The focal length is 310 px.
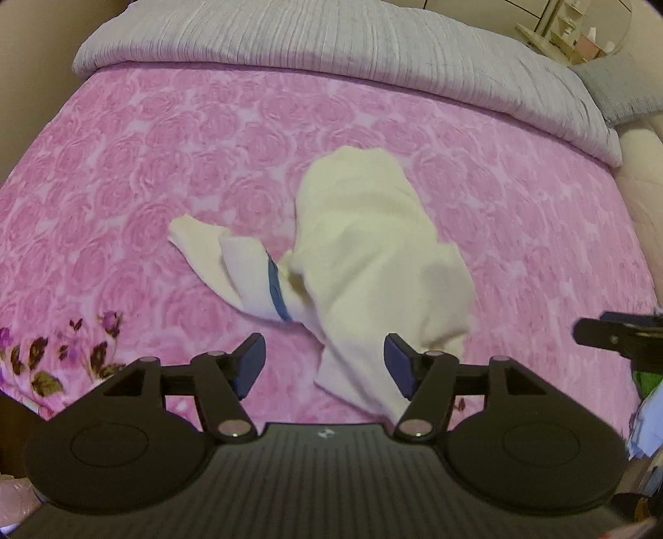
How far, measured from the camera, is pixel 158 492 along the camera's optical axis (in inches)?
1.49

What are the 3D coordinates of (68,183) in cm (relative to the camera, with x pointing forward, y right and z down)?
(49.3, -57.7, -19.0)

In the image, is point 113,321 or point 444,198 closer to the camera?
point 113,321

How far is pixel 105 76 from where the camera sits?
656 millimetres

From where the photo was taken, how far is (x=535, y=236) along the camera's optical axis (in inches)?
23.16

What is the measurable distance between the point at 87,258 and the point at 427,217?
641mm

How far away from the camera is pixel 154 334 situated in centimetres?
40.7

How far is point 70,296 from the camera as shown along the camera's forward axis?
39.7cm

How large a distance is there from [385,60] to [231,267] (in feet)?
2.172

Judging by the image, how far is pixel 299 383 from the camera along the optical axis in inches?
16.08

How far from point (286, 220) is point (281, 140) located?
0.665ft

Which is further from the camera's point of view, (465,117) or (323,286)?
(465,117)

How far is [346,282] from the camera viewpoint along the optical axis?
0.417 m

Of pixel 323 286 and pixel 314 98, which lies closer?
pixel 323 286

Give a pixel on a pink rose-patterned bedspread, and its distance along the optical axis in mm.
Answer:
[125,173], 527 mm

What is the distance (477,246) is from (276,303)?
0.404 m

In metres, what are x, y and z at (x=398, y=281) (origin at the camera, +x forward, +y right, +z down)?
(0.407, 0.099, 0.018)

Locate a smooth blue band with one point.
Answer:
(277, 291)

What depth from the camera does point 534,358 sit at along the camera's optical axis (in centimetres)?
46.0

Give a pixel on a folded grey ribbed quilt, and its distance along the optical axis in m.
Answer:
[331,45], 0.660 m
